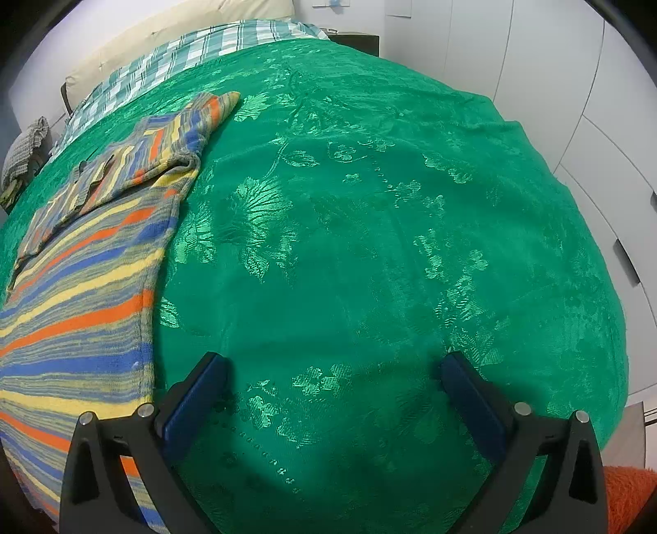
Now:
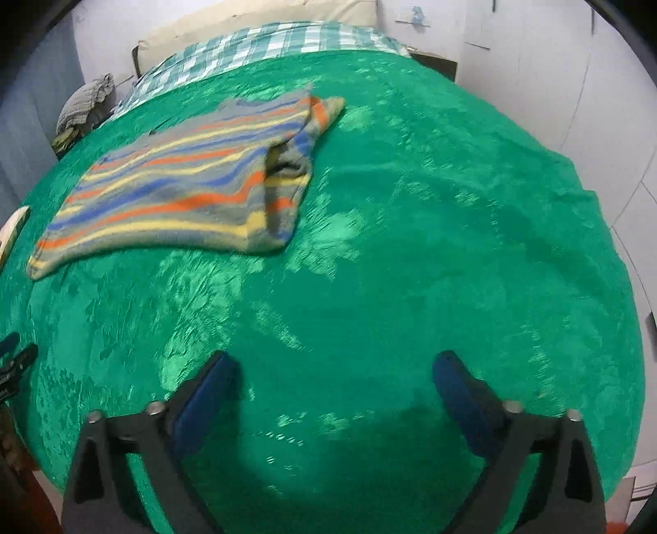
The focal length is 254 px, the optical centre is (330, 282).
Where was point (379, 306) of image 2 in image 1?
[255, 274]
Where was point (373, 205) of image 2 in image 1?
[251, 182]
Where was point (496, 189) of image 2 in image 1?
[388, 135]
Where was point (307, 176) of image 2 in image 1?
[196, 169]
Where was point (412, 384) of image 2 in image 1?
[295, 346]
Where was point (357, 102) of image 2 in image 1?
[255, 91]
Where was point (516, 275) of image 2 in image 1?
[413, 212]
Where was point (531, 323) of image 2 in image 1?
[438, 260]
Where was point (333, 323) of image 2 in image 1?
[215, 299]
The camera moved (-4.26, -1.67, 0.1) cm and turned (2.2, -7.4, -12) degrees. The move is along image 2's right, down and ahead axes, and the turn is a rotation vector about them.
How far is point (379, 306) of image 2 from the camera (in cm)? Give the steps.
In image 1: (255, 274)
Lens distortion: small
Corrected for the turn = (255, 274) rotated by (-2.2, 7.4, 12) degrees = (292, 272)
Disparity in x = 292 − 379 = -87 px
Pixels from centre = 292 − 330 = -38 px
Depth = (focal length × move right − pixels from centre × move ahead) ÷ disparity = (254 × (-4.26) − (-38) × 0.1) ÷ (-87) = (-1082.04 − (-3.8)) ÷ (-87) = -1078.24 ÷ (-87) = 12.4 cm
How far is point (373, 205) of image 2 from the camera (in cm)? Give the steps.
In image 1: (251, 182)
Lens distortion: too large to triangulate
Depth by eye ≈ 15.1 cm
